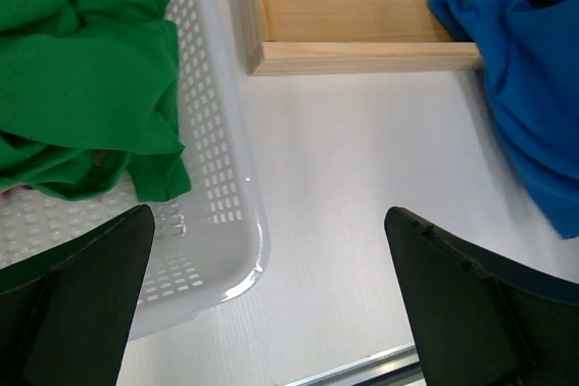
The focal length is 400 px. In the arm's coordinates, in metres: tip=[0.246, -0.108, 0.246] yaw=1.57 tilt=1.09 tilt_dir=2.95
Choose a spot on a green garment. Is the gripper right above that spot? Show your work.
Green garment: pixel (63, 48)
Going straight down, the gripper lands at: (184, 228)
Error right in the image ≈ -0.097 m
Error up in the image ≈ 0.109 m
Image right, in the arm's axes = (cos(yaw), sin(yaw)) = (cos(1.57), sin(1.57)) = (0.001, 1.000)
Image up, in the arm's axes = (-sin(yaw), cos(yaw)) = (-1.000, 0.001)
Move = error right × image right + error up × image up = -0.097 × (0.001, 1.000) + 0.109 × (-1.000, 0.001) = (-0.109, -0.097) m
Target = tip + move = (0.246, -0.108) + (-0.109, -0.097) = (0.137, -0.205) m
Length of the move = √((-0.109)² + (-0.097)²) = 0.146 m
Lined up (within 0.02 m)? 0.146 ≥ 0.02, so no
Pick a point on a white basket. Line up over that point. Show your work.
White basket: pixel (210, 245)
Going straight down, the gripper lands at: (184, 228)
Error right in the image ≈ 0.016 m
Error up in the image ≈ -0.014 m
Image right, in the arm's axes = (cos(yaw), sin(yaw)) = (cos(1.57), sin(1.57)) = (0.001, 1.000)
Image up, in the arm's axes = (-sin(yaw), cos(yaw)) = (-1.000, 0.001)
Move = error right × image right + error up × image up = 0.016 × (0.001, 1.000) + (-0.014) × (-1.000, 0.001) = (0.014, 0.016) m
Target = tip + move = (0.246, -0.108) + (0.014, 0.016) = (0.260, -0.092) m
Length of the move = √(0.014² + 0.016²) = 0.021 m
Already lined up (within 0.02 m)? 0.021 ≥ 0.02, so no
